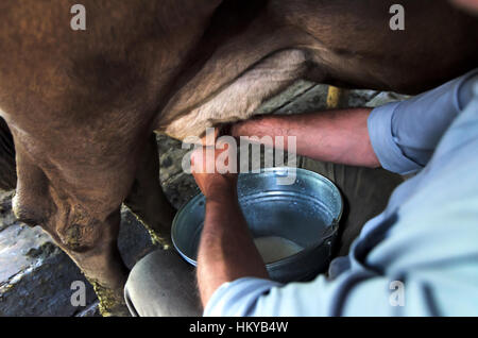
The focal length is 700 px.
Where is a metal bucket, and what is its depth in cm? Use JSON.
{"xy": [276, 217], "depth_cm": 128.7}
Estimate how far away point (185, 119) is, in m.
1.124
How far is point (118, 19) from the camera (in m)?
0.919
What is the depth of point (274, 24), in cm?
106.4
